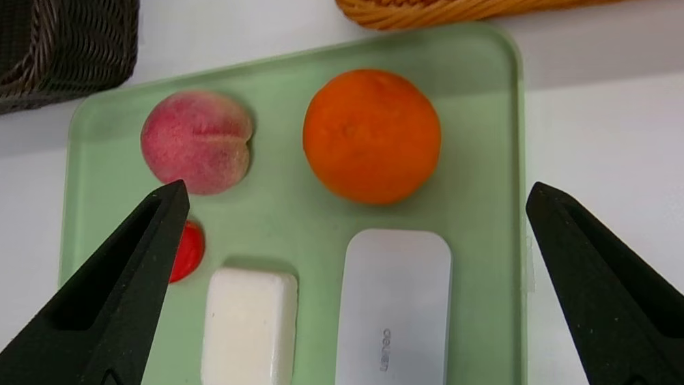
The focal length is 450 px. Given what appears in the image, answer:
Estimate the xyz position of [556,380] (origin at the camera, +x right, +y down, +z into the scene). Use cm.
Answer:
(11.4, 10.1, 23.7)

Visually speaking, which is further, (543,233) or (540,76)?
(540,76)

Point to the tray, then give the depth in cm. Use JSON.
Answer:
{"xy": [492, 104], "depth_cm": 27.8}

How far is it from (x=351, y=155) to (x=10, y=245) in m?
0.41

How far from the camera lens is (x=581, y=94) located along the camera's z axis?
10.31 inches

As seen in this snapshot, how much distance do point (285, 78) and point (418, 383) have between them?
0.758 feet

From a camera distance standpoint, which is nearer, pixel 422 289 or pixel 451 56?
pixel 422 289

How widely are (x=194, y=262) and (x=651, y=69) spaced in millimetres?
310

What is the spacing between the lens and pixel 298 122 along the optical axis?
327 millimetres

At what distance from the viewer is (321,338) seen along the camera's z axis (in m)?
0.29

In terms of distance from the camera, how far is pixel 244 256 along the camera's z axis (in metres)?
0.32

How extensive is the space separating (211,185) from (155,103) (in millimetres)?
139

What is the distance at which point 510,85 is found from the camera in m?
0.28

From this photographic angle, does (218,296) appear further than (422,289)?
Yes

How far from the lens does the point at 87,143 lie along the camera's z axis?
41.3 centimetres

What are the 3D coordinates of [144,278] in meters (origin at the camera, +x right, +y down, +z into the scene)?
(-0.043, 0.019, 0.093)

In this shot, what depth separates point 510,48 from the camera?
0.909ft

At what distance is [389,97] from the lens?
8.78 inches
